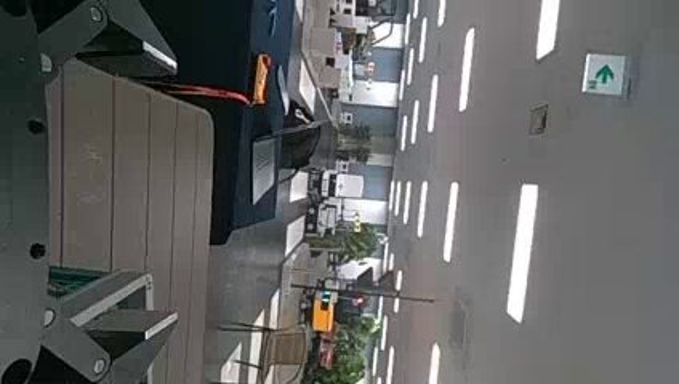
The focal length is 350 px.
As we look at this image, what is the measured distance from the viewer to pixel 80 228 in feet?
1.589
